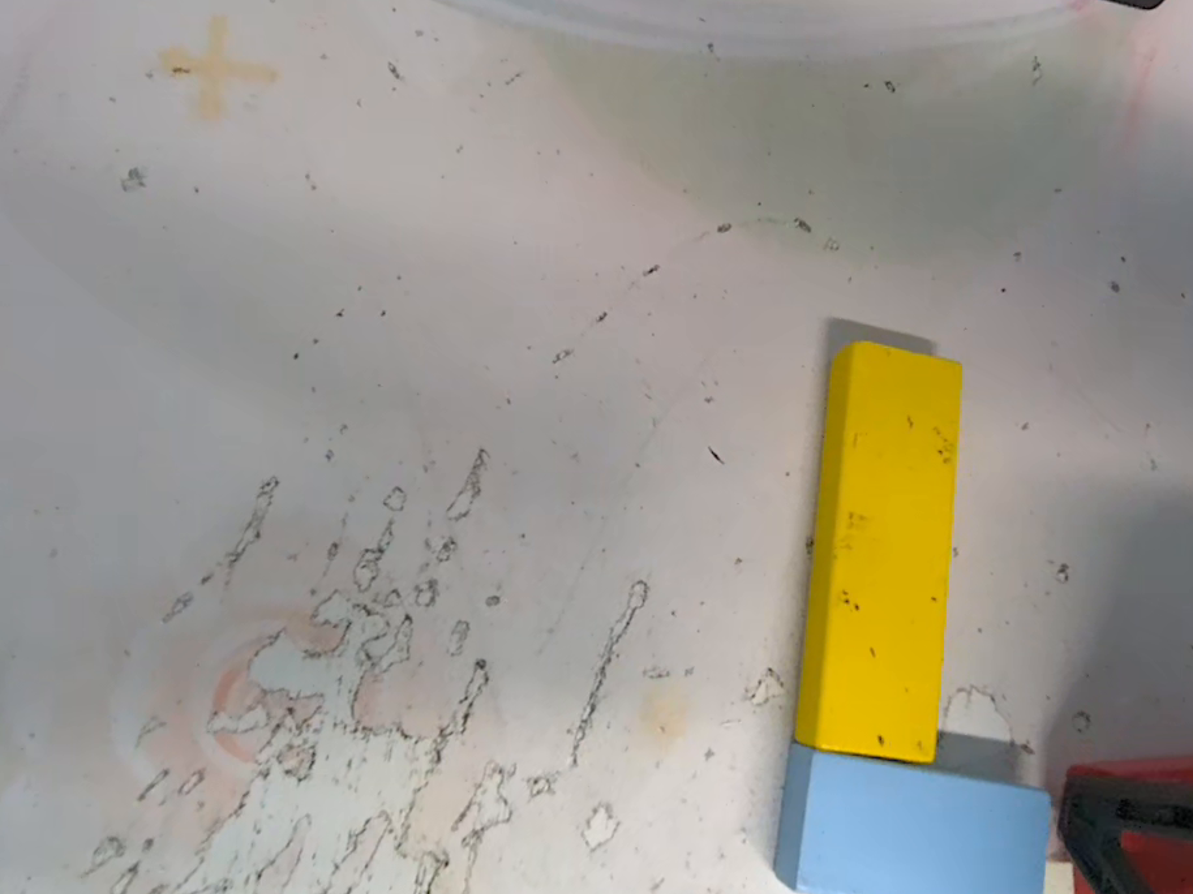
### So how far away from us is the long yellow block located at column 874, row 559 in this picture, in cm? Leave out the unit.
20.3

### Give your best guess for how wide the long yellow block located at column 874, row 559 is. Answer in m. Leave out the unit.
0.033

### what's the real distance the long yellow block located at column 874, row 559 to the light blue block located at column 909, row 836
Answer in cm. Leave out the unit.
5.7

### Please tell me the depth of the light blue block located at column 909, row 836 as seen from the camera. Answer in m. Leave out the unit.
0.194

